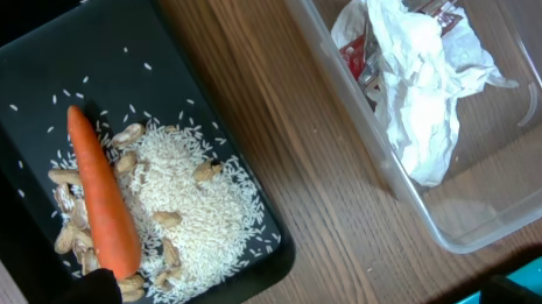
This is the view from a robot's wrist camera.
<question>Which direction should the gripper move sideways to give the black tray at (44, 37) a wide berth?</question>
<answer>right</answer>
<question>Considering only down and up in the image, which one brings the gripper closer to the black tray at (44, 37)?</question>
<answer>up</answer>
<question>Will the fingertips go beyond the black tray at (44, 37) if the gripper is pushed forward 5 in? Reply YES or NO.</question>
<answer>NO</answer>
